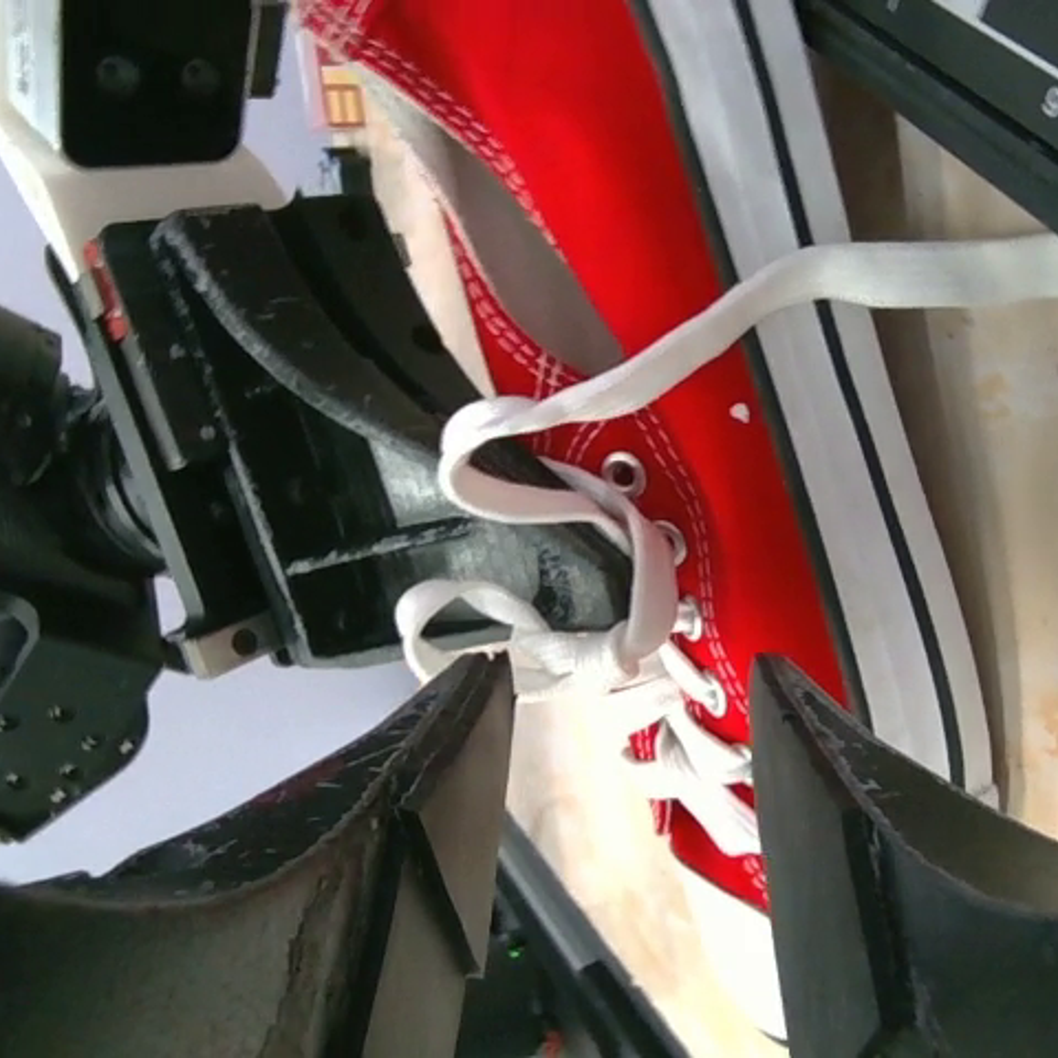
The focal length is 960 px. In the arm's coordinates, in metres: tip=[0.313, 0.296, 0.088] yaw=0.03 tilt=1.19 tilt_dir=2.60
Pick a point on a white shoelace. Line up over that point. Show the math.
White shoelace: at (624, 666)
Where the gripper would land: (835, 620)
Offset right in the picture ≈ -0.022 m
Offset up in the picture ≈ -0.012 m
Picture right, in the arm's axes = (cos(yaw), sin(yaw)) = (cos(0.03), sin(0.03)) = (1.000, 0.030)
Picture up, in the arm's axes = (-sin(yaw), cos(yaw)) = (-0.030, 1.000)
Move = offset right * picture right + offset up * picture up = -0.022 * (1.000, 0.030) + (-0.012) * (-0.030, 1.000) = (-0.022, -0.013) m
Target = tip + move = (0.313, 0.296) + (-0.022, -0.013) = (0.291, 0.283) m
Distance to move = sqrt((-0.022)^2 + (-0.013)^2) = 0.026 m
Lined up before the move (within 0.02 m)? 0.026 >= 0.02, so no
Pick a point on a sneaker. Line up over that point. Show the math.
Sneaker: at (631, 115)
Where the gripper would land: (835, 620)
Offset right in the picture ≈ -0.032 m
Offset up in the picture ≈ 0.082 m
Picture right, in the arm's axes = (cos(yaw), sin(yaw)) = (cos(0.03), sin(0.03)) = (1.000, 0.030)
Picture up, in the arm's axes = (-sin(yaw), cos(yaw)) = (-0.030, 1.000)
Move = offset right * picture right + offset up * picture up = -0.032 * (1.000, 0.030) + 0.082 * (-0.030, 1.000) = (-0.034, 0.081) m
Target = tip + move = (0.313, 0.296) + (-0.034, 0.081) = (0.279, 0.377) m
Distance to move = sqrt((-0.034)^2 + 0.081^2) = 0.088 m
Lined up before the move (within 0.02 m)? 0.088 >= 0.02, so no
